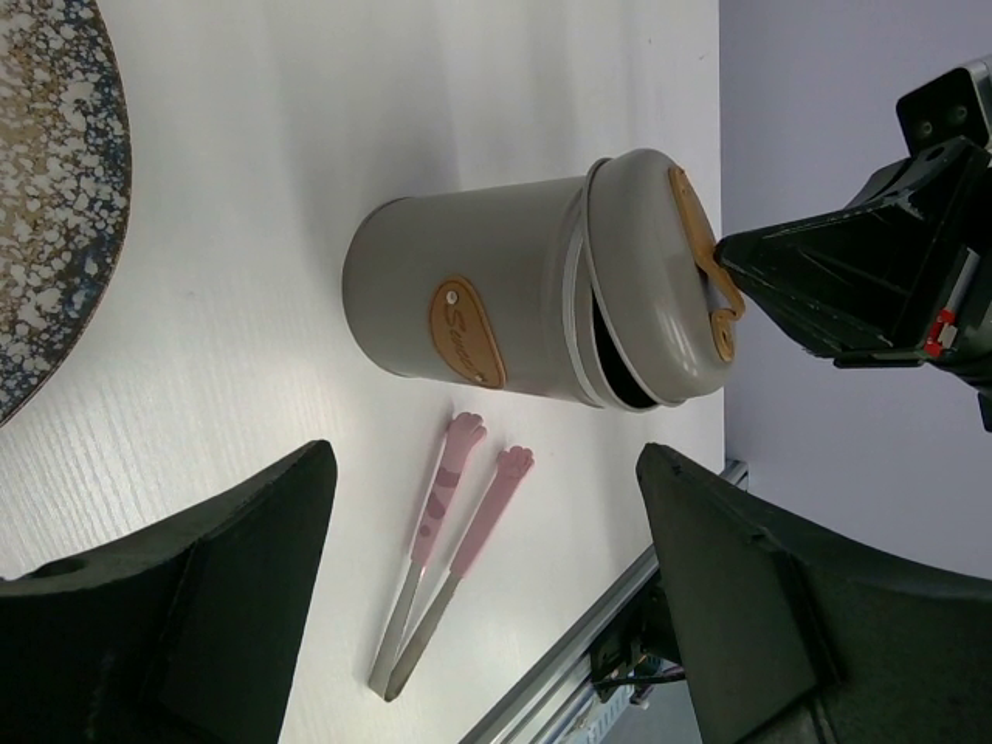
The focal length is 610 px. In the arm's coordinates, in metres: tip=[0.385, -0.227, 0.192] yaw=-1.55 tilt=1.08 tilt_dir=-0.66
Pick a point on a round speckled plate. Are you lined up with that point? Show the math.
Round speckled plate: pixel (64, 120)
Going straight down, the gripper lands at: (183, 389)
Gap right in the image: about -0.043 m
Gap up in the image: about 0.102 m
Image right, in the arm's axes = (cos(yaw), sin(yaw)) = (cos(-1.55), sin(-1.55)) = (0.021, -1.000)
Image up, in the arm's axes = (-sin(yaw), cos(yaw)) = (1.000, 0.021)
Move = gap right * image right + gap up * image up = -0.043 * (0.021, -1.000) + 0.102 * (1.000, 0.021) = (0.101, 0.045) m
New position = tip + move = (0.385, -0.227) + (0.101, 0.045) = (0.486, -0.182) m
Distance to move = sqrt(0.101^2 + 0.045^2) = 0.111 m
Lined up (within 0.02 m)? 0.111 >= 0.02, so no
